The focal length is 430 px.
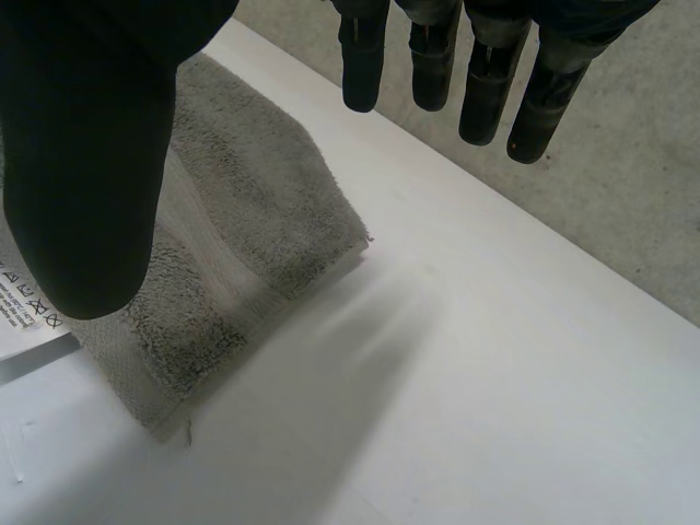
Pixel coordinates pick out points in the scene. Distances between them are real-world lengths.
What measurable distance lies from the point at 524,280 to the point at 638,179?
24.2 centimetres

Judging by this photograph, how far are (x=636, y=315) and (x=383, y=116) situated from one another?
1.420ft

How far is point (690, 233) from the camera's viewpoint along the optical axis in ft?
1.770

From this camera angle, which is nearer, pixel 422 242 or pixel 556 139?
pixel 422 242

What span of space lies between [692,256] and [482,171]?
11.34 inches

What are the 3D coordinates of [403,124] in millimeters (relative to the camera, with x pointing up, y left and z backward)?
(211, -89, -675)

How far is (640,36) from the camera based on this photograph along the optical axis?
0.503m

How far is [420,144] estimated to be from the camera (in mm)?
635

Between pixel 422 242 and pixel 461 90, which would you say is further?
pixel 461 90

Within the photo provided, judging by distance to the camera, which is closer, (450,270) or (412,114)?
(450,270)

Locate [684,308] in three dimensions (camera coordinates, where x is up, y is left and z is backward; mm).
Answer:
(-67, -451, -569)

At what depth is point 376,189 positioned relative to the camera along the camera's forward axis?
46.8cm

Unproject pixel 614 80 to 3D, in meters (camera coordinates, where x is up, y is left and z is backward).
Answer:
(0.221, -0.332, -0.528)

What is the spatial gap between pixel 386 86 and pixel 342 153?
9.07 inches

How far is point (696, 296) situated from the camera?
55.9 cm

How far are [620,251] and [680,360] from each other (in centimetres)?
17.5

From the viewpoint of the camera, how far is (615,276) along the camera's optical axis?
57.2cm

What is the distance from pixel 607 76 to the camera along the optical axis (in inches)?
20.86

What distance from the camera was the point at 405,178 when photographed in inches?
20.47

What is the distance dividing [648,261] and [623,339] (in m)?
0.191

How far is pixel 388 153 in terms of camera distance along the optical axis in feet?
1.827
